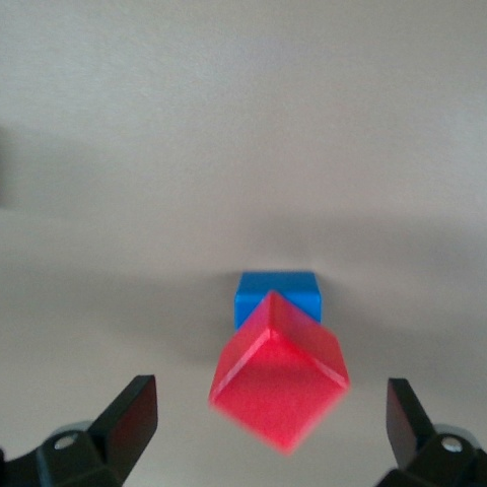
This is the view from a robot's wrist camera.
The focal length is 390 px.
**How far must I push the gripper forward so the fingertips line up with the blue cube at pixel (277, 280)?
1) 9 cm
2) 15 cm
3) 25 cm**
1)

**In a straight line, how far is the red block at pixel (280, 384) from the fingertips?
1) 4 cm
2) 2 cm**
2)

